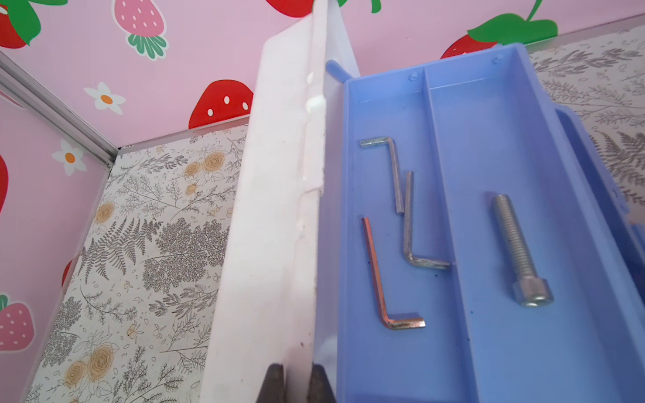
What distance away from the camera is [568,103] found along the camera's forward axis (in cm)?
36.8

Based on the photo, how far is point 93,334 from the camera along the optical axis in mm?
374

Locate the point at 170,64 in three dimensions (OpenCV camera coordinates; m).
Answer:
(-0.243, -0.202, 0.452)

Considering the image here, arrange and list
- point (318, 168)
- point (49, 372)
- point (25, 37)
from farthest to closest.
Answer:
point (25, 37), point (49, 372), point (318, 168)

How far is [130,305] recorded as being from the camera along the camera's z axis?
380 millimetres

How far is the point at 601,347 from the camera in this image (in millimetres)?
148

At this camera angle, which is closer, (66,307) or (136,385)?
(136,385)

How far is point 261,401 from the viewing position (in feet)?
0.241

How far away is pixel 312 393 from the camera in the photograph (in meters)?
0.077

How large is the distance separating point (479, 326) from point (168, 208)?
1.443 ft

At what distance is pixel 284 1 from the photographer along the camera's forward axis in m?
0.390

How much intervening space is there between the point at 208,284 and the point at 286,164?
0.925 ft

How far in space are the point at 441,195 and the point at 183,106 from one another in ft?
1.585

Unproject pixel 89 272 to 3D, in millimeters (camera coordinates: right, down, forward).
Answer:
(-368, 105, 427)

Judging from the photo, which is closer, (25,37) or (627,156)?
(627,156)

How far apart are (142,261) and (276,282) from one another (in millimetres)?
387

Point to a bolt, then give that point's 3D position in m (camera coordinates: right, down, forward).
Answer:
(519, 246), at (0.106, 0.023, 0.169)

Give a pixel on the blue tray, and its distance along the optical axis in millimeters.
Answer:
[457,374], 157 millimeters

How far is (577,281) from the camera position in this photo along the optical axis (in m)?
0.161
